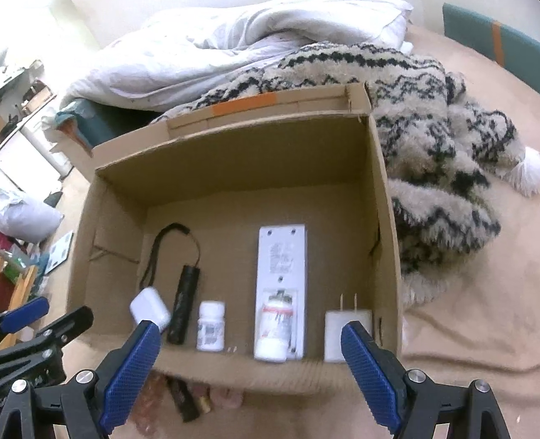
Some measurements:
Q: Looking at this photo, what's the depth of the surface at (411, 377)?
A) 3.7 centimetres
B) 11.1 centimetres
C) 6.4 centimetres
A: C
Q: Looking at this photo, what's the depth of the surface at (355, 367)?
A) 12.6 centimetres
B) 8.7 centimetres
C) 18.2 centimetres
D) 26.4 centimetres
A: B
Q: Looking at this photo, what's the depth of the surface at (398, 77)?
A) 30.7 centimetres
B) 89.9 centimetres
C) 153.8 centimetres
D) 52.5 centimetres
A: A
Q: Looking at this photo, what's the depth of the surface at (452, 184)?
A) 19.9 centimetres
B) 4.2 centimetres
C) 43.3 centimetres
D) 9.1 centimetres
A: A
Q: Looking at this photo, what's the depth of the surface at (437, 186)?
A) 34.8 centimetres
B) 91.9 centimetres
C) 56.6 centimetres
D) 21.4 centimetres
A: D
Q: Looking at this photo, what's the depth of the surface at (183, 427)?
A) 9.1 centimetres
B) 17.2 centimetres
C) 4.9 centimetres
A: B
